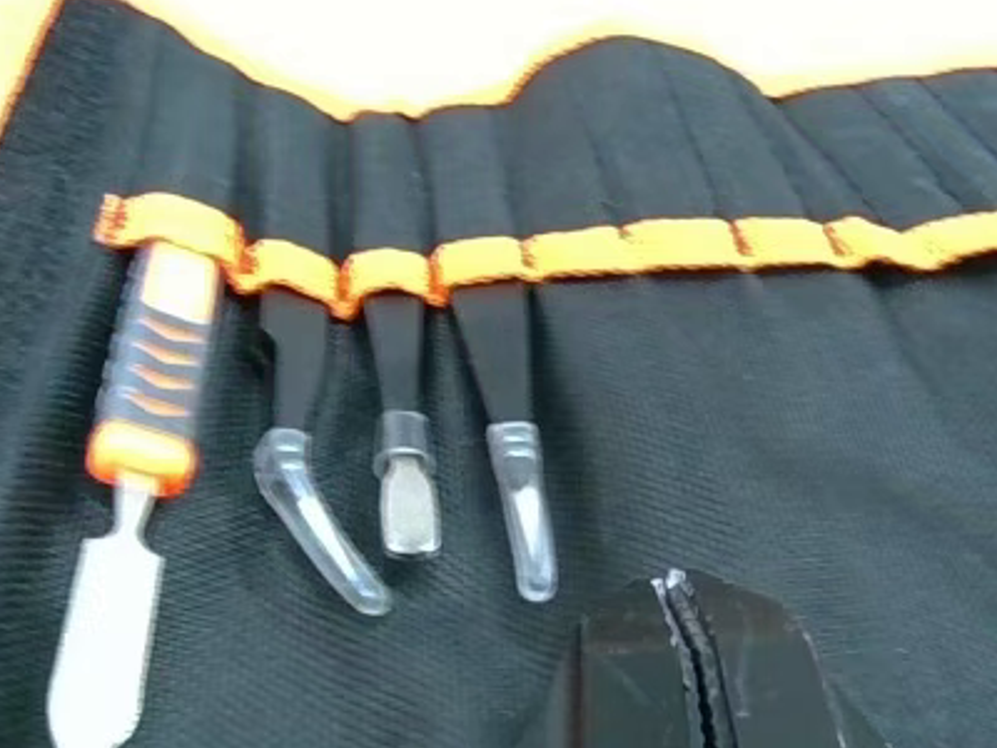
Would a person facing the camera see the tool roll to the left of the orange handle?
yes
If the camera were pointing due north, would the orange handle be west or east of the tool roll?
west
